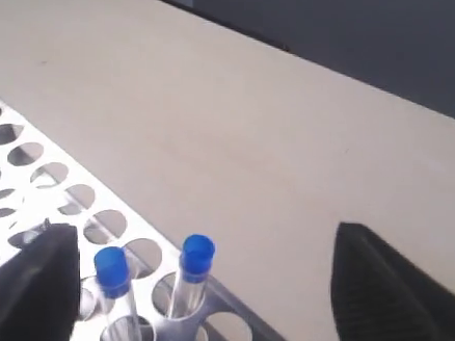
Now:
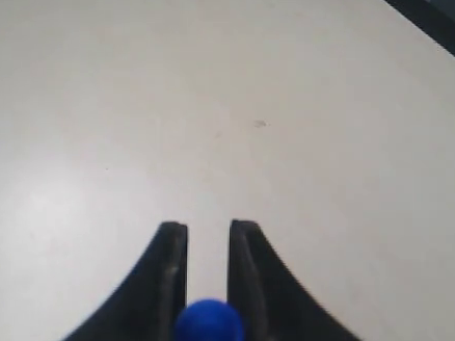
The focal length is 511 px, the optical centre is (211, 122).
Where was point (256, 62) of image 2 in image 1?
[38, 35]
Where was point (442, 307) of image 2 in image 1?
[165, 113]
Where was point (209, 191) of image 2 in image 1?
[11, 103]
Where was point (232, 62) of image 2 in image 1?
[19, 39]
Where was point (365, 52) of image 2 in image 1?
[116, 15]
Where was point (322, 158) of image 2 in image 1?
[89, 70]
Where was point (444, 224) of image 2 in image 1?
[167, 80]
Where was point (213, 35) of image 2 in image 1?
[2, 27]
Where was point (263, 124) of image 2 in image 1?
[46, 63]
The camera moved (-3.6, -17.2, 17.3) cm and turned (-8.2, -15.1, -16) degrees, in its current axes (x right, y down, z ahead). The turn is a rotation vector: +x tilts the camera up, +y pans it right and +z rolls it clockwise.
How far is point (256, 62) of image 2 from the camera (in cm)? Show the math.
In image 1: (38, 35)
Lens distortion: small
With the camera's turn undone = (38, 35) rotated by (8.2, 15.1, 16) degrees = (214, -62)
Shift in y = -62 - 62 = -124 px
Pixels from centre = -62 - 122 = -184 px
Depth = (focal length * move down - pixels from centre * move ahead) / shift = (511 * (-17.2) - (-184) * 17.3) / (-124) = (-8789.2 - (-3183.2)) / (-124) = -5606 / (-124) = 45.2 cm
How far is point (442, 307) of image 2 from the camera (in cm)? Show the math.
In image 1: (165, 113)
Lens distortion: small
With the camera's turn undone = (165, 113) rotated by (8.2, 15.1, 16) degrees = (314, 46)
Shift in y = 46 - 307 = -261 px
Pixels from centre = 46 - 122 = -76 px
Depth = (focal length * move down - pixels from centre * move ahead) / shift = (511 * (-17.2) - (-76) * 17.3) / (-261) = (-8789.2 - (-1314.8)) / (-261) = -7474.4 / (-261) = 28.6 cm
